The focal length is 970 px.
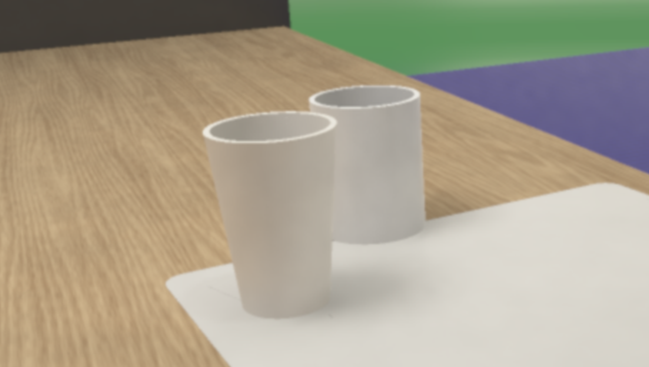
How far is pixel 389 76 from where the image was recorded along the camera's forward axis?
1.138 m

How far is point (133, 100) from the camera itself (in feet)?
3.581

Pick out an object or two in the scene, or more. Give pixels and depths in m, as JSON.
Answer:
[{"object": "cup", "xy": [276, 207], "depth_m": 0.478}, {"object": "mug", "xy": [376, 163], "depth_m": 0.583}]

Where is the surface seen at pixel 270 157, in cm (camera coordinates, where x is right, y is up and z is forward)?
(-2.5, 1.2, 46.8)

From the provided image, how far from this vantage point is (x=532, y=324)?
0.470 meters

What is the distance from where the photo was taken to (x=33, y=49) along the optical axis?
1.522 m

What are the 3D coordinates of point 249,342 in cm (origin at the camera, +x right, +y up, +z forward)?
(-3.6, -7.8, 47.9)

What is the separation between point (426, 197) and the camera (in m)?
0.681

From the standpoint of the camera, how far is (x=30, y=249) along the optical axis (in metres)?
0.638

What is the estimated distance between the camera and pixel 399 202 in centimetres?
59.4

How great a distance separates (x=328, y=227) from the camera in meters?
0.500
